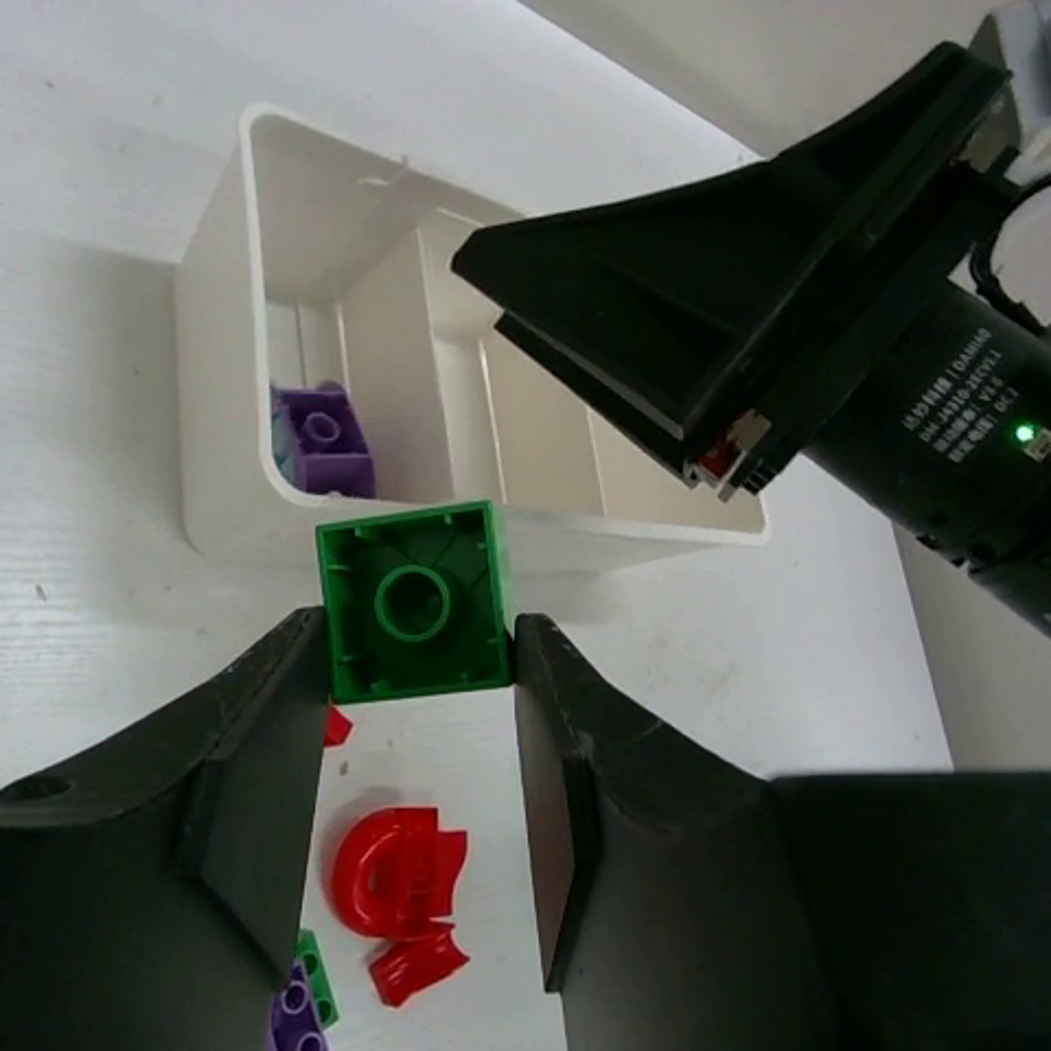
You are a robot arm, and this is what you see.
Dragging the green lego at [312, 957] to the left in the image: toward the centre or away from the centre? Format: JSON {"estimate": "away from the centre"}
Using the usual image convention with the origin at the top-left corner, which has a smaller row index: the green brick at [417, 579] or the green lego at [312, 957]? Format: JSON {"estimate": "the green brick"}
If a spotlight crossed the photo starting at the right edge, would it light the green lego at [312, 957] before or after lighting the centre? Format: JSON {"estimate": "after"}
